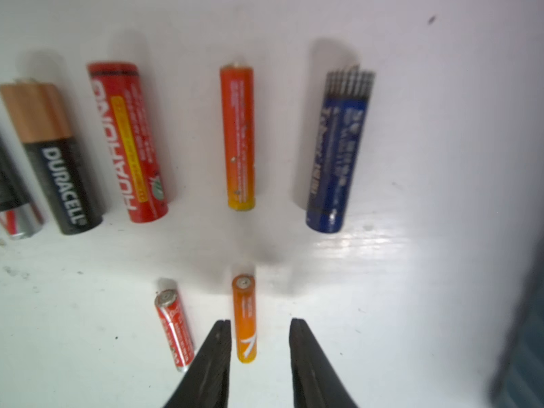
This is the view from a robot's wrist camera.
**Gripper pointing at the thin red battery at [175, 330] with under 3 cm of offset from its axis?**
no

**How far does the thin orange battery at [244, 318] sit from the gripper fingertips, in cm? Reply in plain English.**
The gap between the jaw tips and the thin orange battery at [244, 318] is about 1.0 cm.

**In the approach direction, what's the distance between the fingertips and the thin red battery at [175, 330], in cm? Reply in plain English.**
In the pointing direction, the distance still to close between the jaws and the thin red battery at [175, 330] is 0.7 cm.

